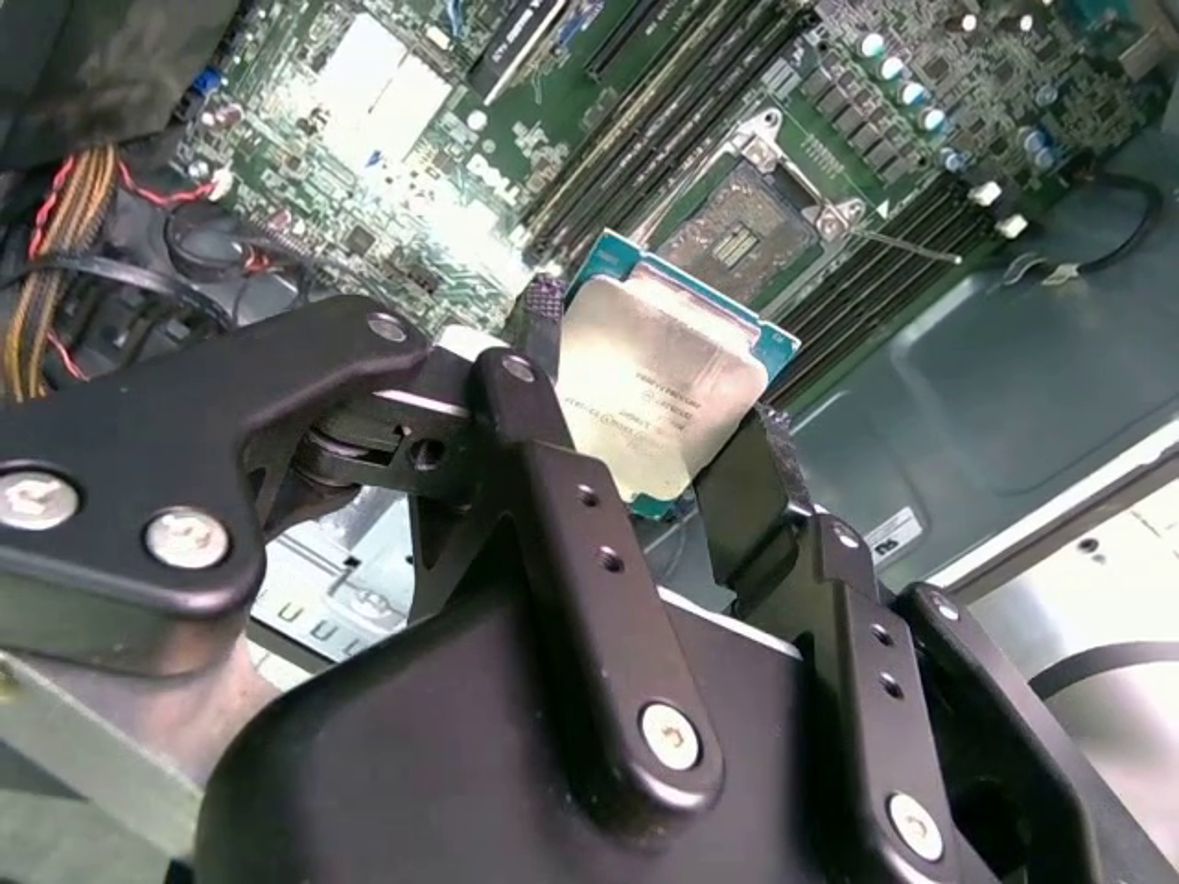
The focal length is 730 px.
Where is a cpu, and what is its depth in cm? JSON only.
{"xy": [671, 387], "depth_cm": 14.4}
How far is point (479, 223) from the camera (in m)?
0.334
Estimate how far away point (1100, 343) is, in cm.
25.7
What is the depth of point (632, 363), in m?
0.142
